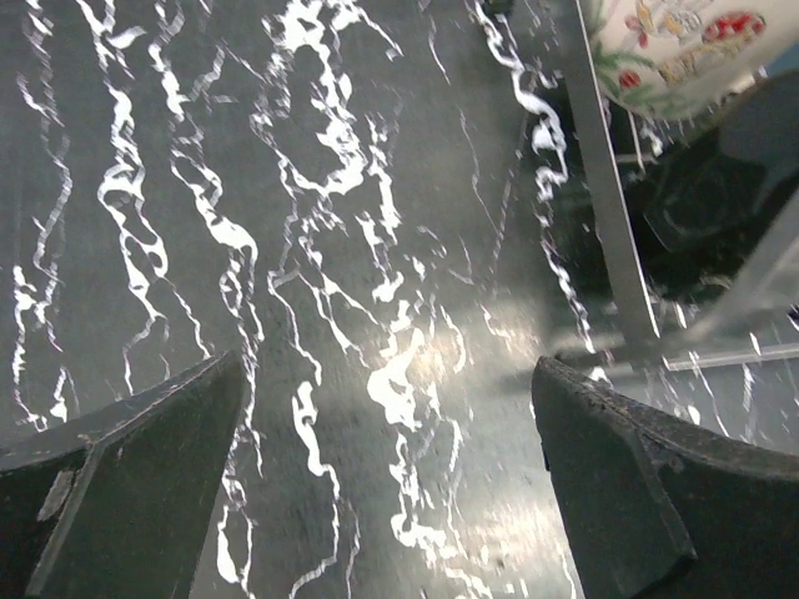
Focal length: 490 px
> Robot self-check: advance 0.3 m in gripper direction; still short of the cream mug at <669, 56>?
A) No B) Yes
A
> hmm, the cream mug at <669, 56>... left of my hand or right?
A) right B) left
A
